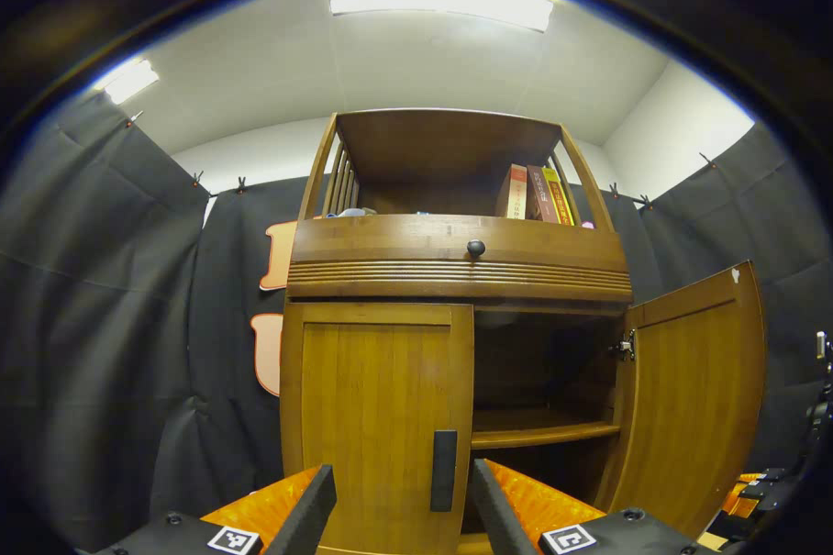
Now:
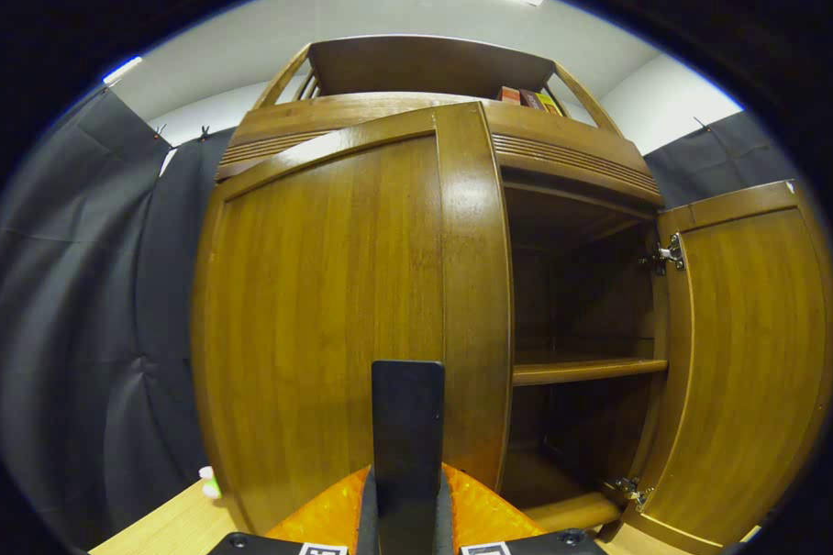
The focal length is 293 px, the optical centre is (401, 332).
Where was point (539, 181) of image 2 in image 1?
[523, 302]
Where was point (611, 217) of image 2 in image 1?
[585, 317]
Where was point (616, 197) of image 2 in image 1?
[589, 303]
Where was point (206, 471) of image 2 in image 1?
hidden
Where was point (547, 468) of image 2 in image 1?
hidden
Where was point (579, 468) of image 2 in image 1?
hidden
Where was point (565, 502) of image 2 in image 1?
hidden
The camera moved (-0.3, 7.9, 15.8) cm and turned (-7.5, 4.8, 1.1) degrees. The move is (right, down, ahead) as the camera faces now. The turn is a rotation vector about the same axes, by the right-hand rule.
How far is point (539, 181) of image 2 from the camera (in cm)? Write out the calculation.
In image 1: (523, 302)
Lens distortion: too large to triangulate
Depth ≈ 25.4 cm
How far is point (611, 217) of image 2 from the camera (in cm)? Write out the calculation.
In image 1: (585, 317)
Lens distortion: too large to triangulate
Depth ≈ 28.5 cm
